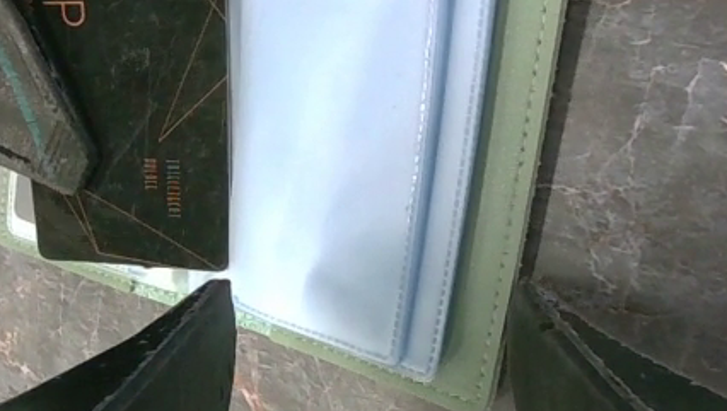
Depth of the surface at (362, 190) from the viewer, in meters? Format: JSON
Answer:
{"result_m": 0.159}
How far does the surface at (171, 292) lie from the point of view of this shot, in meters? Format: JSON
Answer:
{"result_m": 0.199}
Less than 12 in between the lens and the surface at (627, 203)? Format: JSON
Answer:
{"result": true}
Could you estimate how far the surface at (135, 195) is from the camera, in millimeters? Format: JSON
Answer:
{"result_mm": 185}
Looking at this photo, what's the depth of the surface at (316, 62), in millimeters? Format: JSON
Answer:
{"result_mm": 161}
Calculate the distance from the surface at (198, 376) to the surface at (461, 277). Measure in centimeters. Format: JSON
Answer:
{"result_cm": 6.3}
